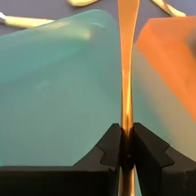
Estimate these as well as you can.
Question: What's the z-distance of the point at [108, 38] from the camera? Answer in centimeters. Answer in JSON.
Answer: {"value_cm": 23.1}

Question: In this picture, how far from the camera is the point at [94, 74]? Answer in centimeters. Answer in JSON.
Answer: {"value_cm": 24.9}

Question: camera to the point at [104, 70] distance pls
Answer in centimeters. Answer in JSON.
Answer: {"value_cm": 25.8}

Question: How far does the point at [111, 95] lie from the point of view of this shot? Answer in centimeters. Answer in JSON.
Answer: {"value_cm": 24.7}

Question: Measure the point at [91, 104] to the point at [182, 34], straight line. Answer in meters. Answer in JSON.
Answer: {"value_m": 0.244}

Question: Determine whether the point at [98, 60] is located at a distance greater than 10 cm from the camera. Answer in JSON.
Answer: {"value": true}

